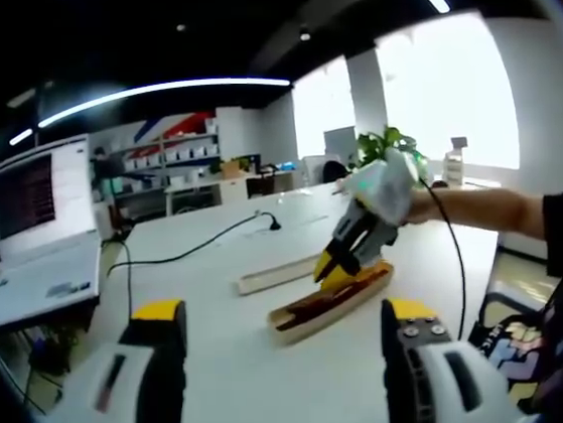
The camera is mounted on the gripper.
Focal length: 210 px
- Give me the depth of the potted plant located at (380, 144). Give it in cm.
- 94.7 centimeters
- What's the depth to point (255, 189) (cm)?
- 364.4 centimeters
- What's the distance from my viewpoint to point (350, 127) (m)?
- 2.575 meters
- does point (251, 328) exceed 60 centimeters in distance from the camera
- nope
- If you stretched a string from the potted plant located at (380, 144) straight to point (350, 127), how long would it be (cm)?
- 186.3 centimeters
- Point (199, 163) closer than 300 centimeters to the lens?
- nope
